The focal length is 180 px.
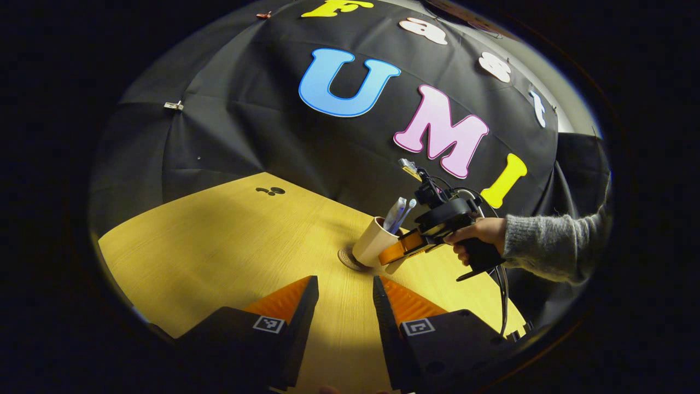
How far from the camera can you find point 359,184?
68.2cm

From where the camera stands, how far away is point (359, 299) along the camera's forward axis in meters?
0.271

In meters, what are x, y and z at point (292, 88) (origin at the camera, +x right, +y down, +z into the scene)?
(-0.207, -0.467, 0.497)

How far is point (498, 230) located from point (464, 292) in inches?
13.74

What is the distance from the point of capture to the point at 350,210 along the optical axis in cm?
70.5

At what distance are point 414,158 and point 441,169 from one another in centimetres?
12.1

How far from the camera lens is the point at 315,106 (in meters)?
0.520

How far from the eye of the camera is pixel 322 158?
64.0 cm

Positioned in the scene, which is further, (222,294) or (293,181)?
(293,181)

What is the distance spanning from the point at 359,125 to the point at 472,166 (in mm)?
488

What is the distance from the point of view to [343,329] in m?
0.193

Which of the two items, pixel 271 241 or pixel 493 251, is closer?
pixel 493 251

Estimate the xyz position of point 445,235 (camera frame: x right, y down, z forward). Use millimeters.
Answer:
(174, 70, 276)

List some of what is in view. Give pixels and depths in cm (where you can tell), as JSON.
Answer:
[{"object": "coaster", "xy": [346, 258], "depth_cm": 38.2}, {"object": "grey knitted sleeve", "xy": [547, 246]}, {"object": "cup", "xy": [373, 248], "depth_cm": 33.4}, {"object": "desktop", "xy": [229, 241], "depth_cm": 26.8}]

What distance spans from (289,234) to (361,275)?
7.65 inches

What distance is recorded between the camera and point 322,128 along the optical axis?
570 mm

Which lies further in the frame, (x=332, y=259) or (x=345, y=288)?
(x=332, y=259)

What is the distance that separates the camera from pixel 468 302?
333 mm
